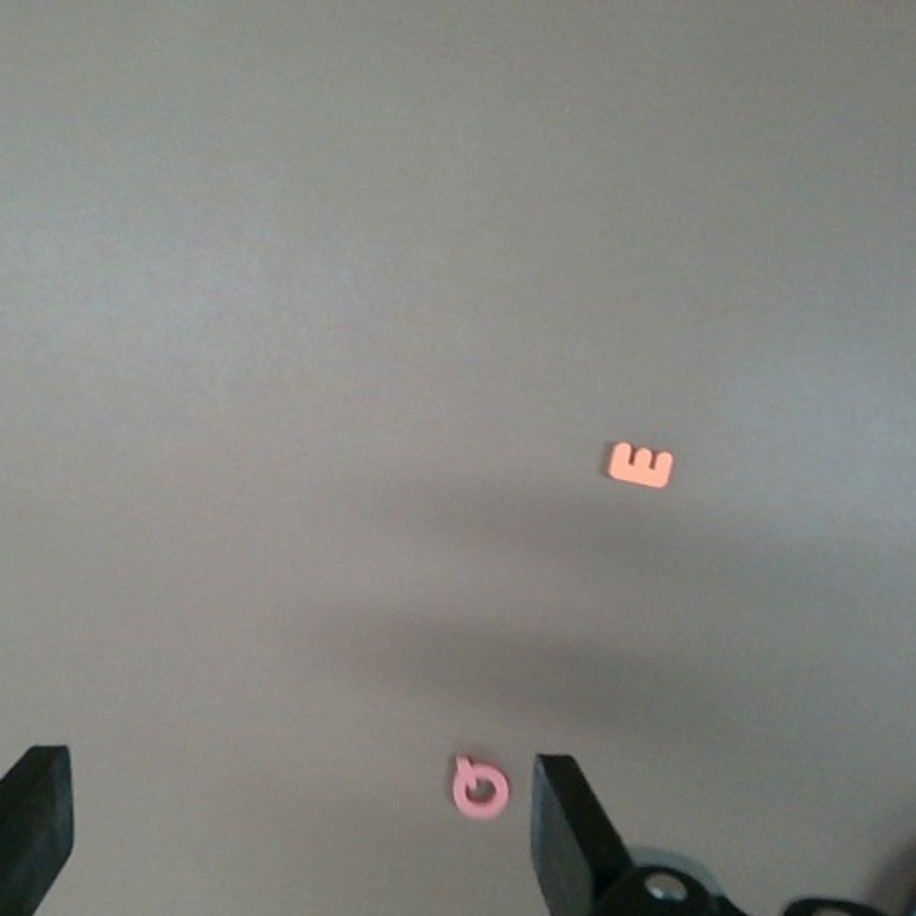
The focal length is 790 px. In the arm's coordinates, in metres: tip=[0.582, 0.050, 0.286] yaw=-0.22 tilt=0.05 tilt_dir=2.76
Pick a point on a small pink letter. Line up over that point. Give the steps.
Small pink letter: at (471, 775)
Spot straight below the gripper: (363, 560)
Gap right in the image ≈ 0.062 m
Gap up in the image ≈ -0.129 m
Image right, in the arm's axes = (cos(yaw), sin(yaw)) = (cos(-0.22), sin(-0.22)) = (0.976, -0.218)
Image up, in the arm's axes = (-sin(yaw), cos(yaw)) = (0.218, 0.976)
Move = gap right × image right + gap up × image up = 0.062 × (0.976, -0.218) + (-0.129) × (0.218, 0.976) = (0.032, -0.139) m
New position = tip + move = (0.582, 0.050) + (0.032, -0.139) = (0.614, -0.089) m
Distance to move = √(0.032² + (-0.139)²) = 0.143 m
Lined up already (within 0.02 m)? 0.143 ≥ 0.02, so no
